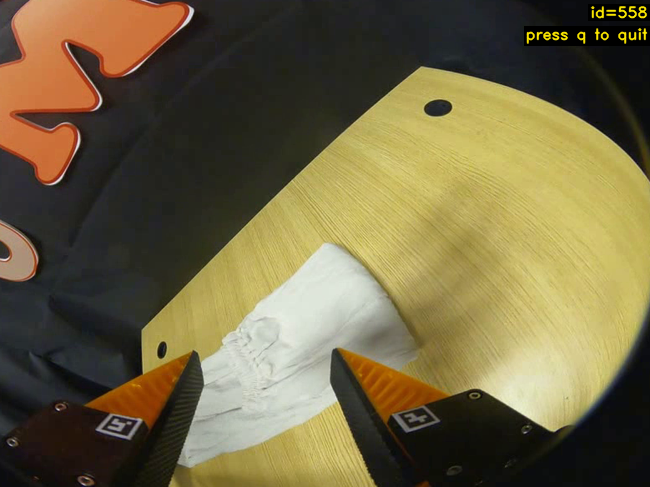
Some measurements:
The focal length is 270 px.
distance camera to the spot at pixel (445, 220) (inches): 12.1
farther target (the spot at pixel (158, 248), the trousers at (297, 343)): spot at pixel (158, 248)
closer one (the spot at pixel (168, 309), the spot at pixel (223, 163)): spot at pixel (223, 163)
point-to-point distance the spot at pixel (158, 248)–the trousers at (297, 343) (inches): 13.6
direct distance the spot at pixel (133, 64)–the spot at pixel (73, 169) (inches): 7.8
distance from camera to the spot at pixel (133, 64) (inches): 7.6
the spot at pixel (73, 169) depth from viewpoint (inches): 9.5
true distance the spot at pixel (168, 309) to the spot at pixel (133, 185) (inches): 15.8
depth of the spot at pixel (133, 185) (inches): 12.8
